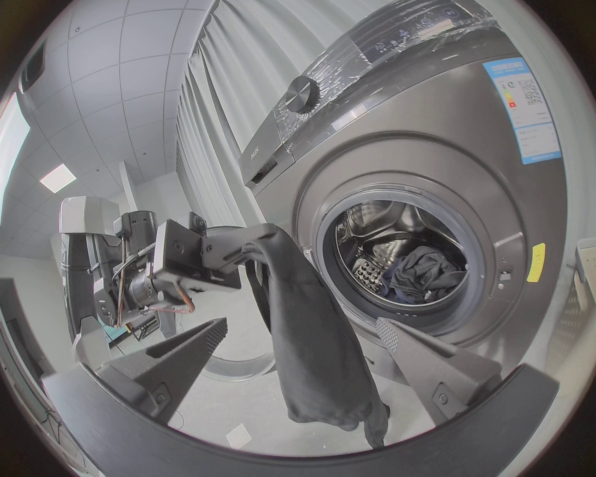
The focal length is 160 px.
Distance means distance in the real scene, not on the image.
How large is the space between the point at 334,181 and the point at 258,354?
1.605 feet

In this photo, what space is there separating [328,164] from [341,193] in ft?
0.175

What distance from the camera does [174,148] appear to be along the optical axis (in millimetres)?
2730

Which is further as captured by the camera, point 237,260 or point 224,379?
point 224,379

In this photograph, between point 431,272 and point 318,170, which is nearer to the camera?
point 318,170

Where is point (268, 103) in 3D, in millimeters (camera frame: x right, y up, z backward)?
(-185, 824, -799)

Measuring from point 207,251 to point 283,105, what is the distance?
0.279 metres

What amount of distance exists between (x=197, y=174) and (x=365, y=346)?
2.160m

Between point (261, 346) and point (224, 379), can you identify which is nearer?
point (224, 379)

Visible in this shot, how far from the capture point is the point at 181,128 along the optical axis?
164.5cm

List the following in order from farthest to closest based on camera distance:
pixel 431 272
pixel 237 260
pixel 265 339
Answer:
pixel 265 339 > pixel 431 272 > pixel 237 260

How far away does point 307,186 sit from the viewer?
12.20 inches

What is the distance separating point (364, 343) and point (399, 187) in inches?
16.87

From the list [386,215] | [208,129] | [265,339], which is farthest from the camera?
[208,129]

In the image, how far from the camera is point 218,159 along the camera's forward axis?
120.2 centimetres

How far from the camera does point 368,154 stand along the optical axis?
0.656ft

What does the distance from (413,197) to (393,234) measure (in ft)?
1.237

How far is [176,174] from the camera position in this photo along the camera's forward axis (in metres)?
3.450

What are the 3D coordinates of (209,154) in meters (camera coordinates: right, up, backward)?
(-0.825, 0.770, -1.267)

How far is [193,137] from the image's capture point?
1.387 metres

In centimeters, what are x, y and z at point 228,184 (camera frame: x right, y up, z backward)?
(-58.2, 44.2, -124.1)

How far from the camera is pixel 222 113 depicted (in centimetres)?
108.8

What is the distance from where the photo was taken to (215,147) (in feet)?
3.880
